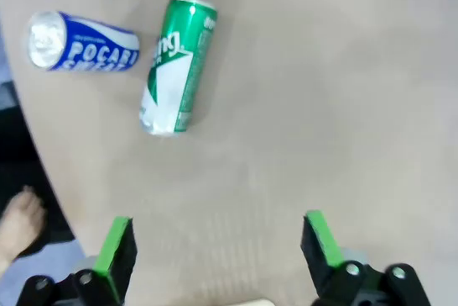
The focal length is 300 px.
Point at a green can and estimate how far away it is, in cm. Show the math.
Location: (178, 64)
Opposite edges: (153, 61), (200, 73)
Size in the image = √((200 − 153)² + (73 − 61)²) = 49 px
True size ≈ 4.7 cm
Distance from the camera = focal length × true size ÷ size in the image = 300 × 4.7 ÷ 49 = 28.8 cm
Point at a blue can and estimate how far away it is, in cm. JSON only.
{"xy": [81, 43], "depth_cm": 23.2}
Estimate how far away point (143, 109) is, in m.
0.299
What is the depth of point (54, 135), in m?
0.385
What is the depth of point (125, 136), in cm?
35.7
